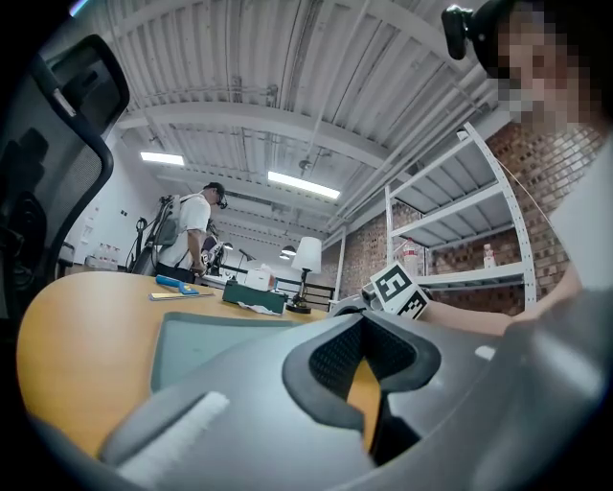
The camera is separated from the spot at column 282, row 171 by 270.5cm.
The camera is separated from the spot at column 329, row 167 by 241.9cm.
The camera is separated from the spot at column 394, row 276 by 21.4cm.
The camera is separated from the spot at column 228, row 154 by 241.3cm.
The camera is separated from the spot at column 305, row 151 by 219.7cm.
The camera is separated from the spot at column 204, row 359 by 12.8cm.
